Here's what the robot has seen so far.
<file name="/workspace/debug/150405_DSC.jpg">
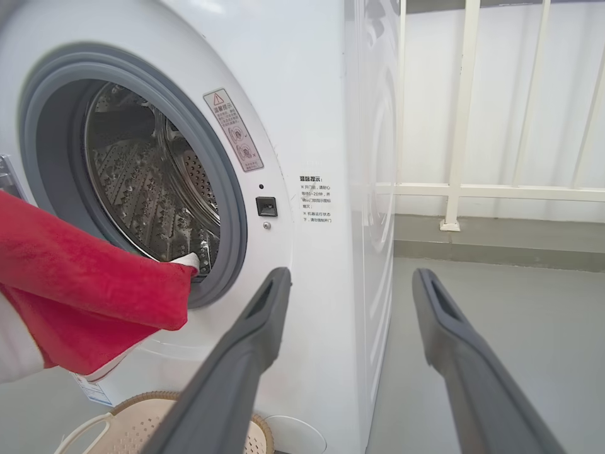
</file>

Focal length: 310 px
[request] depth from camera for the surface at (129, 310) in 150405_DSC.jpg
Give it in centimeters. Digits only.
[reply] 30.6
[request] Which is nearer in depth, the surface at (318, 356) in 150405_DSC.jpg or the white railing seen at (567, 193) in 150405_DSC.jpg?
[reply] surface at (318, 356) in 150405_DSC.jpg
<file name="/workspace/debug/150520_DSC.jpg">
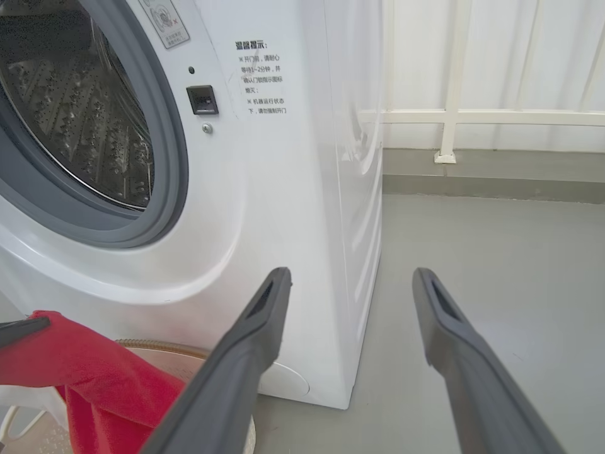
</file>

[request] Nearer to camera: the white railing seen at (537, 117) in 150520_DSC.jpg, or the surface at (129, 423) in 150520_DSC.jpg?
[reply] surface at (129, 423) in 150520_DSC.jpg
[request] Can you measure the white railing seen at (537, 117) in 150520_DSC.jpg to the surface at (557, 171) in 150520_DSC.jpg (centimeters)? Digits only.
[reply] 18.8
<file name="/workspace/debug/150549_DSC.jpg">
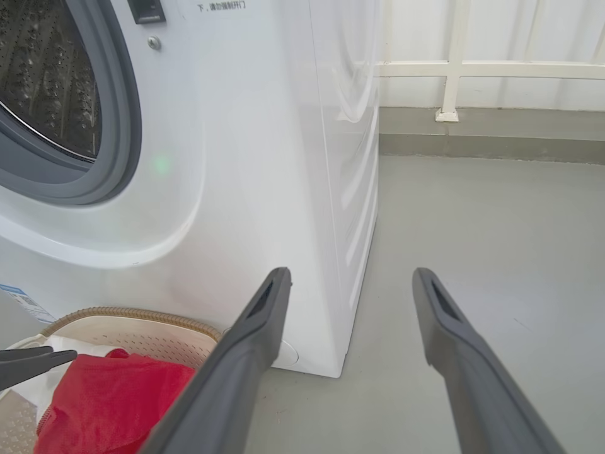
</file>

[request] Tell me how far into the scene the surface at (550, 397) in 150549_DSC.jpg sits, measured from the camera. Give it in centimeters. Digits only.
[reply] 37.6
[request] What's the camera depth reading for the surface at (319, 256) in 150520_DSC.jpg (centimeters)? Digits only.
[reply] 29.5
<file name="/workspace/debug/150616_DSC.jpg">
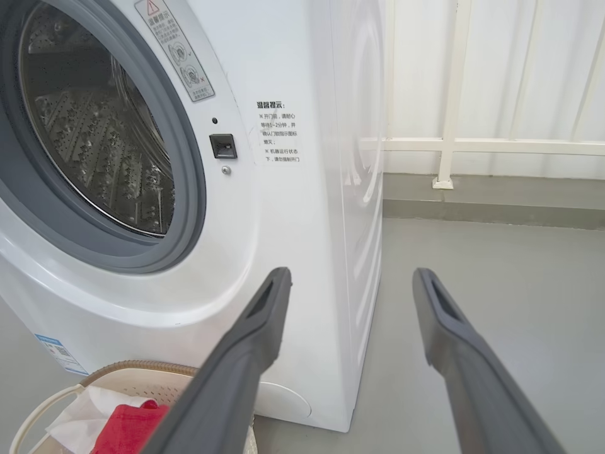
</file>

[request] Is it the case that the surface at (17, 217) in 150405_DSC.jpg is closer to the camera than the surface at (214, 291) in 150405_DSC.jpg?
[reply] yep
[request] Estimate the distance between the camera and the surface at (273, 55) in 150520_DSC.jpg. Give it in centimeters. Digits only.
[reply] 21.5
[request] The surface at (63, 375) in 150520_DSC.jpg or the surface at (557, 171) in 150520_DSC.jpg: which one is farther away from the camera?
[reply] surface at (557, 171) in 150520_DSC.jpg
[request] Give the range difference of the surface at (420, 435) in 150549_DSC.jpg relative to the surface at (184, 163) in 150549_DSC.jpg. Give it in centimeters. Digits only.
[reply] 8.7
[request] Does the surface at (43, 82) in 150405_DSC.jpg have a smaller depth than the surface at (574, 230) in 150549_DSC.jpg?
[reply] yep
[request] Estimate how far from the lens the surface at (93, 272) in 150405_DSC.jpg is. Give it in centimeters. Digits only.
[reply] 27.9
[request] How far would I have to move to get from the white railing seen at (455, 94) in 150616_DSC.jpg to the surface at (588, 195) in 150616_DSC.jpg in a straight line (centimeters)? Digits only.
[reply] 58.1
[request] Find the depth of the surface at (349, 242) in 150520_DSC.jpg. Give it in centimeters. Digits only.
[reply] 37.0
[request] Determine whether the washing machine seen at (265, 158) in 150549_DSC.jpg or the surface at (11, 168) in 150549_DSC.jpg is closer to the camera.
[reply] washing machine seen at (265, 158) in 150549_DSC.jpg
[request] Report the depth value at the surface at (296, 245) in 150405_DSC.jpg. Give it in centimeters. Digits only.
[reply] 33.0
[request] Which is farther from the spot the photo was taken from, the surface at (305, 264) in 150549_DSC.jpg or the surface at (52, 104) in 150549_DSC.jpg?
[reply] surface at (52, 104) in 150549_DSC.jpg
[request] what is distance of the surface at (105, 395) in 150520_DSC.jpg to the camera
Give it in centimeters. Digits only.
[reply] 32.4
